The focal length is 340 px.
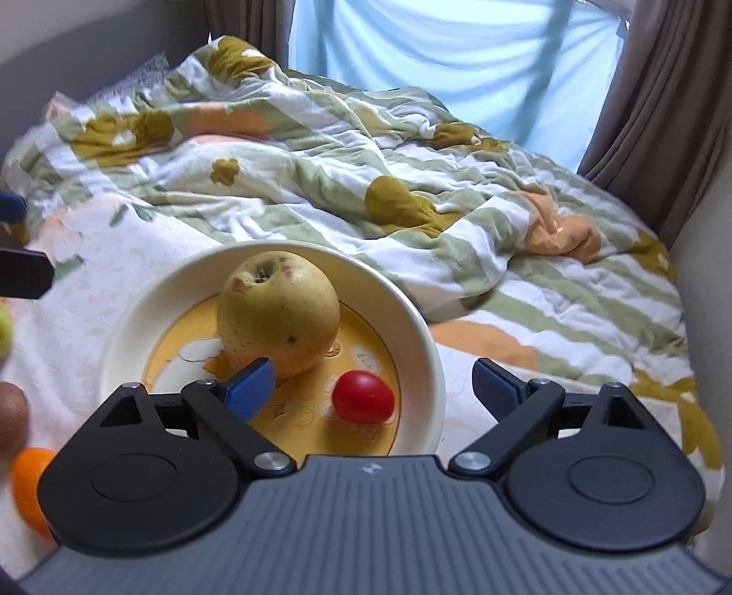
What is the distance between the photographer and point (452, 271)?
45.9 cm

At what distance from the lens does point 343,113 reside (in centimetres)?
77.1

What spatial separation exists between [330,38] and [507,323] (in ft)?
4.483

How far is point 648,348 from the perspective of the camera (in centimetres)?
47.7

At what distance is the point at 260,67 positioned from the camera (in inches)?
30.99

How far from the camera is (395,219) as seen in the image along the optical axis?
0.582 metres

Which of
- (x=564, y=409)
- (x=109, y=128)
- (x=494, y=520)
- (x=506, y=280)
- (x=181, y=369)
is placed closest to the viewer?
(x=494, y=520)

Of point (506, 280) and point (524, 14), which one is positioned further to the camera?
point (524, 14)

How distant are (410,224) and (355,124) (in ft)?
1.174

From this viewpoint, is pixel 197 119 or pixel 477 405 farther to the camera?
pixel 197 119

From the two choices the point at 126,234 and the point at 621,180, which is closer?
the point at 126,234

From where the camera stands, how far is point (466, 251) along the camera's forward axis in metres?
0.490

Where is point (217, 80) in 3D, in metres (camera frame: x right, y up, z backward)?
(-0.458, 0.603, -0.819)

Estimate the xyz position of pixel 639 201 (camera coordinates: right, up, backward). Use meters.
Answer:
(0.963, 0.288, -0.912)

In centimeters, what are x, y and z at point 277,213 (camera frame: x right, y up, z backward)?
(-16.8, 12.3, -59.4)

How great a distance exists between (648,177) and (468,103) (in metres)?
0.742

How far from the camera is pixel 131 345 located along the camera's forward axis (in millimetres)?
170

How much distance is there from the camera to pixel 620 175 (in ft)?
2.978

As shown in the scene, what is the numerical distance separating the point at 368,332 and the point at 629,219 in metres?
0.968

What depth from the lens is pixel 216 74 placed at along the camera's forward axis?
81.9 cm

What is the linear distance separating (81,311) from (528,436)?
11.90 inches

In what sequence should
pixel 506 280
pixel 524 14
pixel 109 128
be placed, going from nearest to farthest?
pixel 506 280 → pixel 109 128 → pixel 524 14

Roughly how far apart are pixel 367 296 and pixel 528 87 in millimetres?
1230
